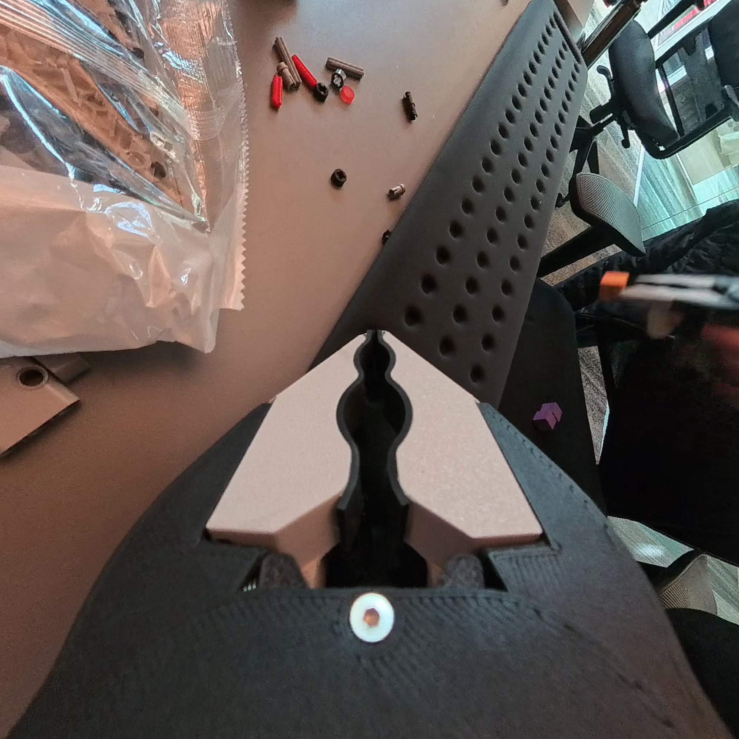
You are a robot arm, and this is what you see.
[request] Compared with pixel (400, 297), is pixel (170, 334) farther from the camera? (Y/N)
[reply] N
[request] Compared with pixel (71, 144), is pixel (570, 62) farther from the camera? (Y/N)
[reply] Y
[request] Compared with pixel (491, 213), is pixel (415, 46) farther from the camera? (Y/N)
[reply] Y
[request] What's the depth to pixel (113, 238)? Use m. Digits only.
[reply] 0.097
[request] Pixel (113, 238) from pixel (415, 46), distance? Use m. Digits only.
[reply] 0.262
